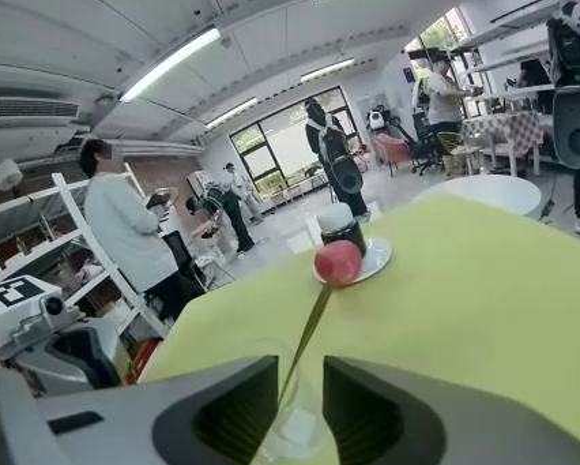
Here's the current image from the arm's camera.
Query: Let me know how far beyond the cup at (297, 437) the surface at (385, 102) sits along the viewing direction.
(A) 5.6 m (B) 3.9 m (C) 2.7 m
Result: B
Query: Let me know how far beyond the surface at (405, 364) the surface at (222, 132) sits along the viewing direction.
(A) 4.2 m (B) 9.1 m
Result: A
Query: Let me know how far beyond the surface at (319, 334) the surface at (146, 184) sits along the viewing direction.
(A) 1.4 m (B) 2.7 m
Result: B
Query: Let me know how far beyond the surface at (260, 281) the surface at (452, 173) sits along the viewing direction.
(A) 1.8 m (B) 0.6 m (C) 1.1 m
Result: A
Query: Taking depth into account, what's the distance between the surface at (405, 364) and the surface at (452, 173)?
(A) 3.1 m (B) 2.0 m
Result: A
